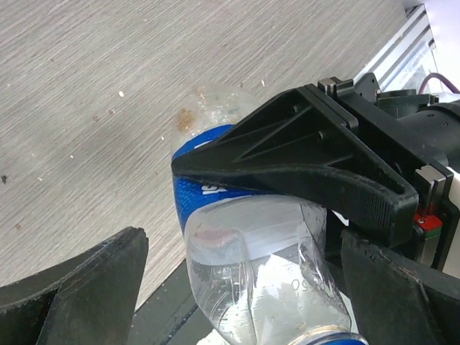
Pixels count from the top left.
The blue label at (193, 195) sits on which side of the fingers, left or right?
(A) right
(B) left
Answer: B
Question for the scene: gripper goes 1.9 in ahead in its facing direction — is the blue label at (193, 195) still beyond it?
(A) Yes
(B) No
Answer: B
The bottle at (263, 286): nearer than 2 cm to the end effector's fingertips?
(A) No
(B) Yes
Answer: A
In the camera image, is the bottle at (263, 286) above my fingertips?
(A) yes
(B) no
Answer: B
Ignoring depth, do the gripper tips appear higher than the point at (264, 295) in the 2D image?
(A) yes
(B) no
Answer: A
